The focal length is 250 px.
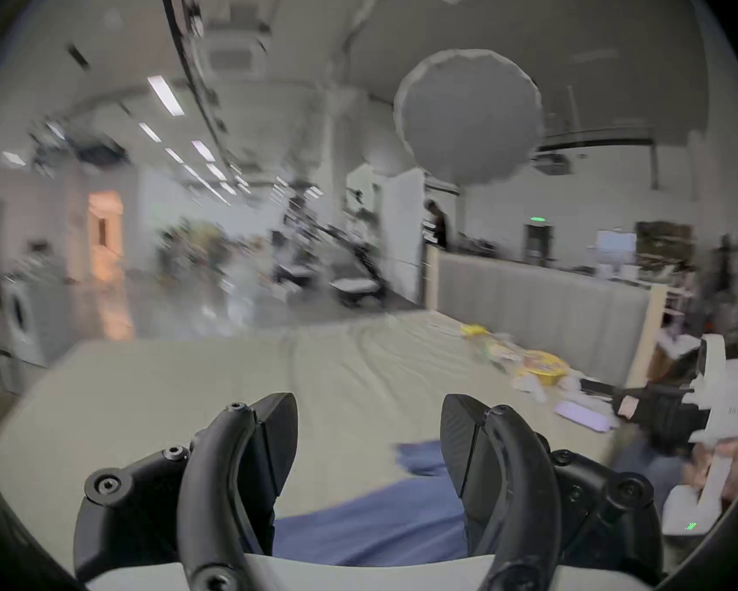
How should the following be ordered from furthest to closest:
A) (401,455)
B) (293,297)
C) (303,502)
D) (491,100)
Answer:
(293,297) → (491,100) → (401,455) → (303,502)

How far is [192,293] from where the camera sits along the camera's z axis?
357.3 cm

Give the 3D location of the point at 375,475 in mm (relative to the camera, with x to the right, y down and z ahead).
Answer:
(11, 348, 398)

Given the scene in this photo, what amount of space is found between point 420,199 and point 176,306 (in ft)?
12.03

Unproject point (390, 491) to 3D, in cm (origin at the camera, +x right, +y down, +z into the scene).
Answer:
(3.8, 35.8, 36.0)

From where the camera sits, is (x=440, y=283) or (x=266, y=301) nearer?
(x=440, y=283)

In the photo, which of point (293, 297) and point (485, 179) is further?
point (293, 297)

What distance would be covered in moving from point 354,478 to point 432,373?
47.1cm

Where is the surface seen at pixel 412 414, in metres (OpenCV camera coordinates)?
(0.111, 0.306, 0.588)

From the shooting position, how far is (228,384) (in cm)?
63.9

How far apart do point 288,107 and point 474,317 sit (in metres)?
7.61

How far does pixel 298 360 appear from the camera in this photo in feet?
2.74

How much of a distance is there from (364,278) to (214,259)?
3.35 m

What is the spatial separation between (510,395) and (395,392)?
0.35 metres

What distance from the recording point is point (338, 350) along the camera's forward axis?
936 millimetres

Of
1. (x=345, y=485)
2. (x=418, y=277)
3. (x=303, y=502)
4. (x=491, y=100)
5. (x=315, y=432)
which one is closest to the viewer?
(x=303, y=502)

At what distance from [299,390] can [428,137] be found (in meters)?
1.35

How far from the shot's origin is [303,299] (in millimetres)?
3550

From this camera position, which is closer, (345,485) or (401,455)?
(345,485)

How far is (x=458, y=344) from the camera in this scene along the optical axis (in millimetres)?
1002

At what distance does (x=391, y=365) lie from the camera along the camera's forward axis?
839mm

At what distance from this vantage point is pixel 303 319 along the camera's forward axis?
8.966ft

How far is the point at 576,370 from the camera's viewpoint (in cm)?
67.7
